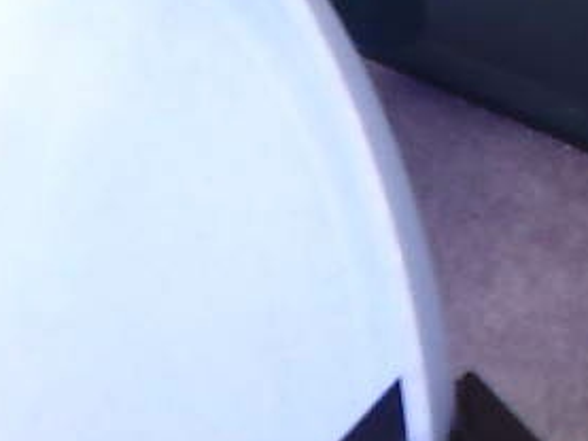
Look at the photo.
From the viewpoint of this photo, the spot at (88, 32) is 16.6 centimetres away.
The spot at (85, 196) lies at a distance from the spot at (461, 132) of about 17.0 centimetres.
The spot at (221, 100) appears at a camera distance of 14.9 centimetres.
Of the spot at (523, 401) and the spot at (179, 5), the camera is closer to the spot at (179, 5).
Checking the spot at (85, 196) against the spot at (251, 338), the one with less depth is the spot at (251, 338).
